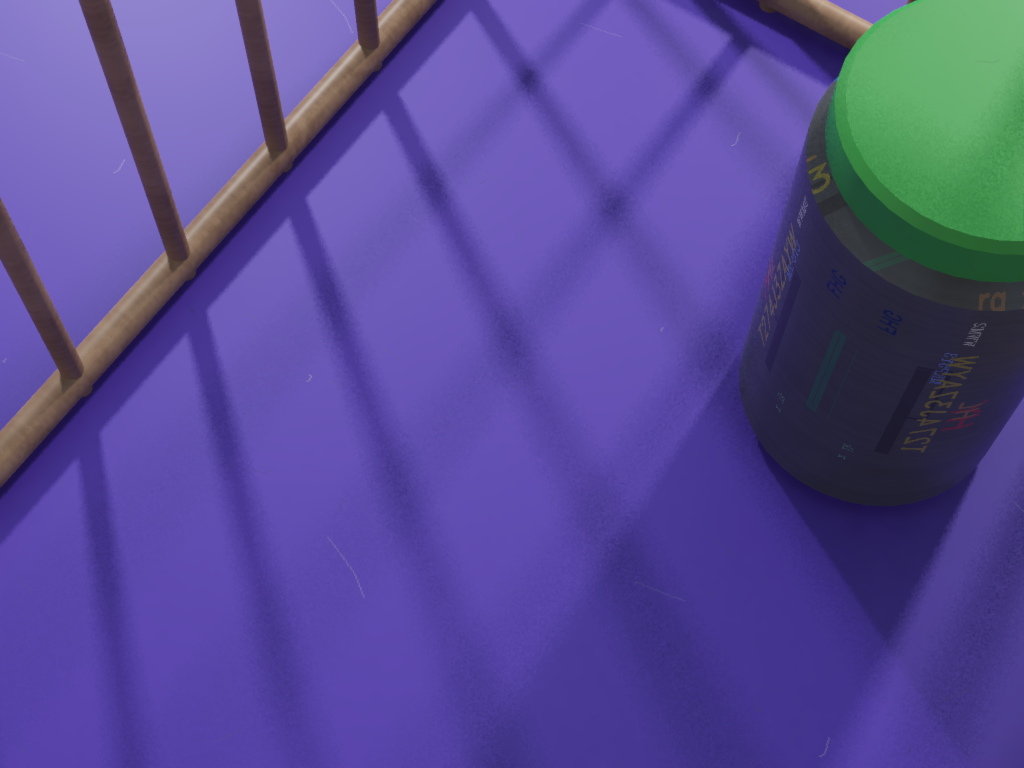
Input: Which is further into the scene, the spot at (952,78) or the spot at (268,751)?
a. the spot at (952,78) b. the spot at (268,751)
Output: b
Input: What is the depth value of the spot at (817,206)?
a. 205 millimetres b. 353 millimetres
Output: b
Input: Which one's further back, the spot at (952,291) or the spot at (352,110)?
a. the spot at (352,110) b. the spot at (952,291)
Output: a
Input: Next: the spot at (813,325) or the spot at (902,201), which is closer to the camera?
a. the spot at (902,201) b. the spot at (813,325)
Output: a
